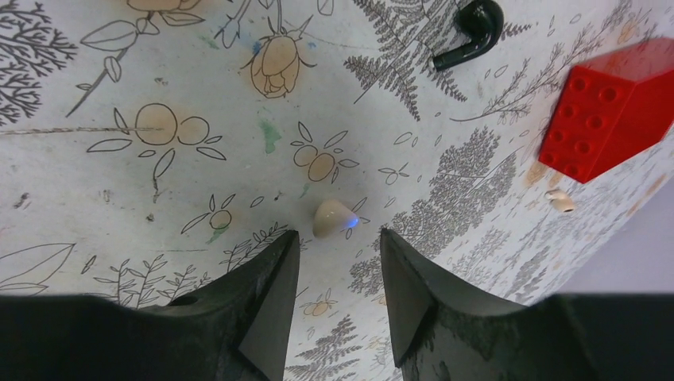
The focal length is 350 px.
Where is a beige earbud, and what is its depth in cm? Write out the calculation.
Position in the image: (335, 218)
Edges: (313, 222), (350, 210)
Apparent span = sqrt((350 - 313)^2 + (222 - 210)^2) = 39 px
Physical span: about 1.7 cm
Distance = focal length * physical span / apparent span = 350 * 1.7 / 39 = 15.3 cm
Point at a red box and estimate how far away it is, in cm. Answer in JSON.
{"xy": [613, 113], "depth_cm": 18.0}
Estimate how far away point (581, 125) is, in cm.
19.5
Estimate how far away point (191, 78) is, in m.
0.095
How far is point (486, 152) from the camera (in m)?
0.195
